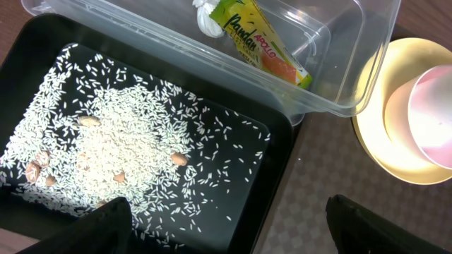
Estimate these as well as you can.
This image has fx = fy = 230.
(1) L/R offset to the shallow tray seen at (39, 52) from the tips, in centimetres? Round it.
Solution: 18 to the left
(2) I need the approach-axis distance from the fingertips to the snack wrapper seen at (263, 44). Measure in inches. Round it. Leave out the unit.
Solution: 8
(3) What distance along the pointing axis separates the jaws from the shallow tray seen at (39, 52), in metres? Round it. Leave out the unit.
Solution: 0.16
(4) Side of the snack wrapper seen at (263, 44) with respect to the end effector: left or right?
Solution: right
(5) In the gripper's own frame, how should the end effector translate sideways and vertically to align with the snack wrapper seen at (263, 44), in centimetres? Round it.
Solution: 4 to the right, 4 up
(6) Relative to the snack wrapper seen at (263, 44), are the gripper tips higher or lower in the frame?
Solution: lower
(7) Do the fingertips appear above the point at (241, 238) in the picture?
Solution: yes
